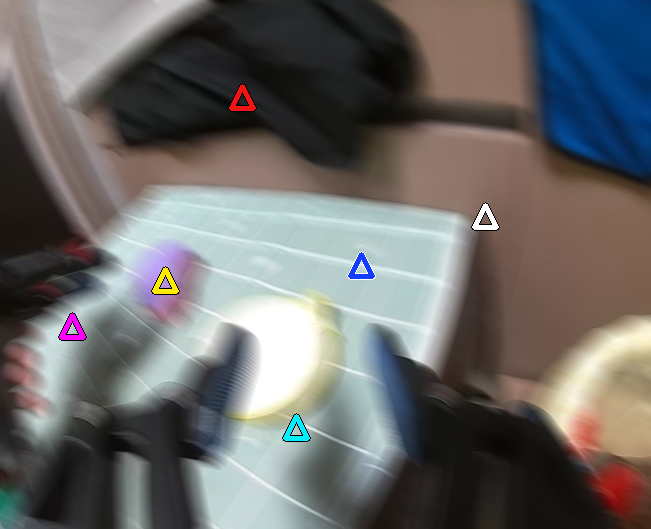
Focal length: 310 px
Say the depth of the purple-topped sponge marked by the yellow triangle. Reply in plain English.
Its depth is about 28.6 cm.
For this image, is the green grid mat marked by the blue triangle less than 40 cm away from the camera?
Yep
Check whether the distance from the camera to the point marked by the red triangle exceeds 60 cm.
Nope
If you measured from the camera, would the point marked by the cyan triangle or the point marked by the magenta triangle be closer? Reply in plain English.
It's the point marked by the cyan triangle.
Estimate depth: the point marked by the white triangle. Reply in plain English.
29.1 cm, roughly.
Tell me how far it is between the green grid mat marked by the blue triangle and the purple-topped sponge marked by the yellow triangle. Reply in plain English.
approx 19.6 cm
